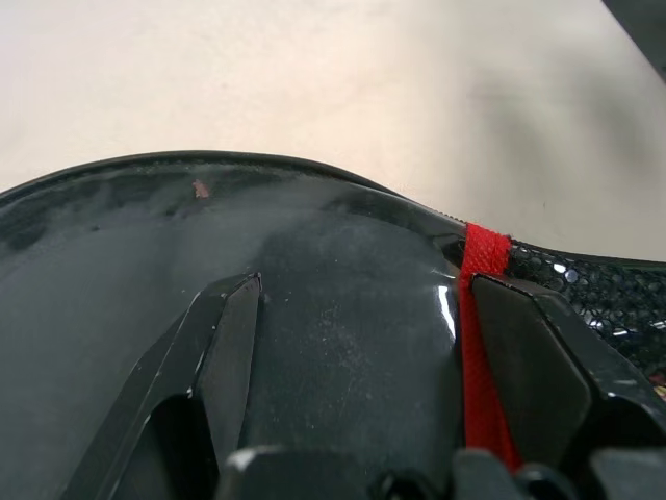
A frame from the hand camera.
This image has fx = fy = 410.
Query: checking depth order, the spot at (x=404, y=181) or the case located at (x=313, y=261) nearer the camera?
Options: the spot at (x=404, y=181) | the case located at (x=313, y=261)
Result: the case located at (x=313, y=261)
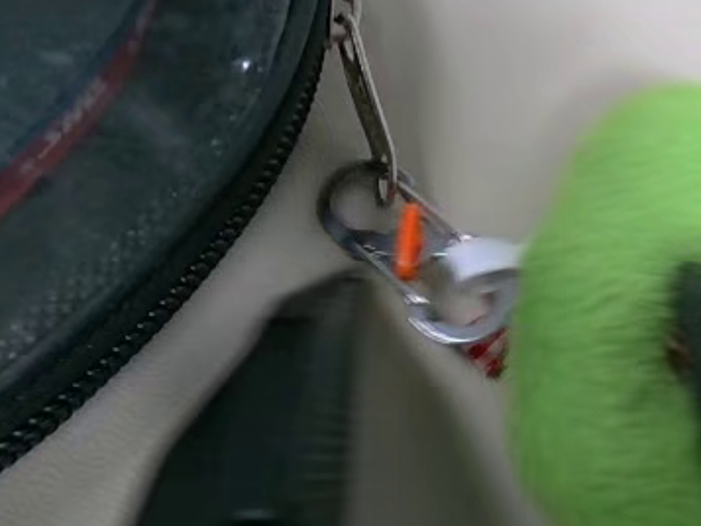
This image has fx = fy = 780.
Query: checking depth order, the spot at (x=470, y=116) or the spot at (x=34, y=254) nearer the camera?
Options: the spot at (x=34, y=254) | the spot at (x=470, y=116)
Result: the spot at (x=34, y=254)
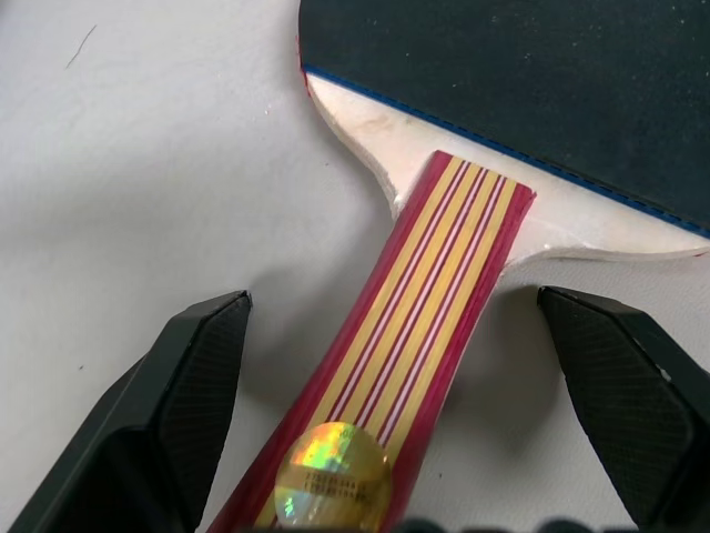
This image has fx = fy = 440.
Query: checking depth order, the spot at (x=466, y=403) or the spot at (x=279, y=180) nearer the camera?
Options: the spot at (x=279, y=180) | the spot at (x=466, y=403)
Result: the spot at (x=466, y=403)
